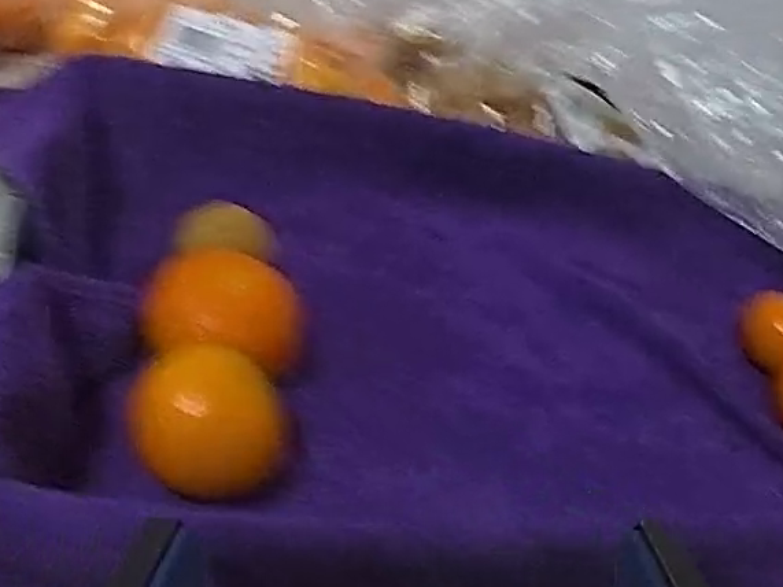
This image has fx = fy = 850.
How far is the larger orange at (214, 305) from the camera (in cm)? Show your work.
Physical size ≈ 4.0 cm
Edge pixels: (145, 291), (302, 324)
Size in the image = √((302 − 145)² + (324 − 291)²) = 160 px
Distance from the camera = focal length × physical size / size in the image = 850 × 4.0 / 160 = 21.2 cm
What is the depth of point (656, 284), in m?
0.350
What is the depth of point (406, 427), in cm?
22.8
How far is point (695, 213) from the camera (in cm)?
36.4
